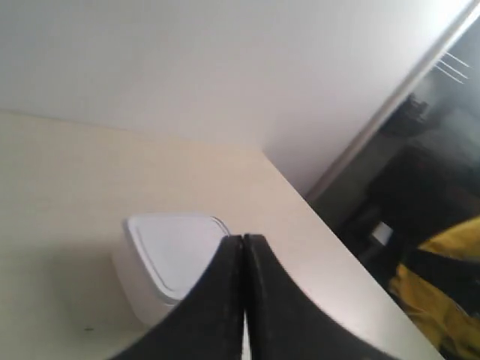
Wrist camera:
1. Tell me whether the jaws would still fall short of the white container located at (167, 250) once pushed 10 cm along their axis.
yes
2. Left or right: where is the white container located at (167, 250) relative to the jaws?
left
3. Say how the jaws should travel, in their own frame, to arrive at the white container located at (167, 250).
left by 9.4 cm / down by 20.2 cm / forward by 30.8 cm
